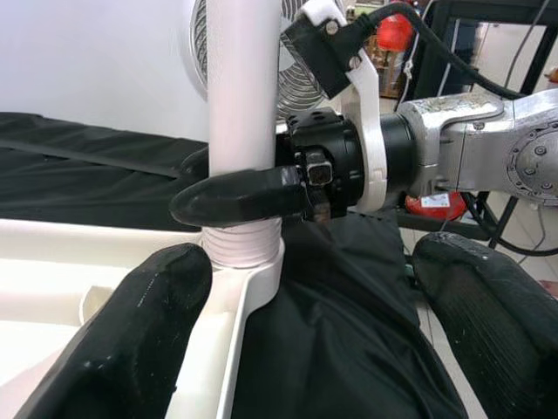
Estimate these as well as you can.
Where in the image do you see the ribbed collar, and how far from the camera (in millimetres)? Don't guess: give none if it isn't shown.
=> (x=242, y=244), 224 millimetres
